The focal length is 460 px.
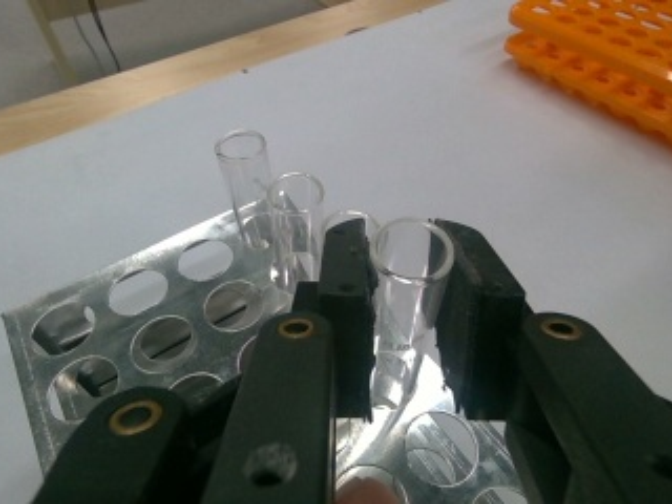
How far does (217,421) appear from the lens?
7.0cm

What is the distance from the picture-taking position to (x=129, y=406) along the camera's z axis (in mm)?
63

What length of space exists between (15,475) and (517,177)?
0.298 m

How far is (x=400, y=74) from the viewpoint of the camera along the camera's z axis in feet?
1.231

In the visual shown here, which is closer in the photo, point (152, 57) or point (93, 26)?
point (93, 26)

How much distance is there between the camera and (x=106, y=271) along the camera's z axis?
6.06 inches

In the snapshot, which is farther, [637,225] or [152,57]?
[152,57]

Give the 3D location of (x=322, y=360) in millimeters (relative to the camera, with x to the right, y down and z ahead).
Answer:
(-2, 16, 67)

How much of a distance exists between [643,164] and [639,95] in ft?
0.179

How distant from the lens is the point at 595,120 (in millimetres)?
329

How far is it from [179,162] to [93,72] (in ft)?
4.702

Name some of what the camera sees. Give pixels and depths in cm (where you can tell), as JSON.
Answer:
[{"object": "metal tube rack", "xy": [143, 316], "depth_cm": 14.2}, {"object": "clear glass test tube", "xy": [412, 276]}]

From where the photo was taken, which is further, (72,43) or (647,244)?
(72,43)

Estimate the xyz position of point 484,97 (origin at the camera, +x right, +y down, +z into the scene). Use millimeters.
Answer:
(116, -121, 350)

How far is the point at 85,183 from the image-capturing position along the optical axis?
11.49 inches

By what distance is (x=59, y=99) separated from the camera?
39.3 cm

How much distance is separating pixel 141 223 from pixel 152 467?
237 mm

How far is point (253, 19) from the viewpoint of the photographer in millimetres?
1871
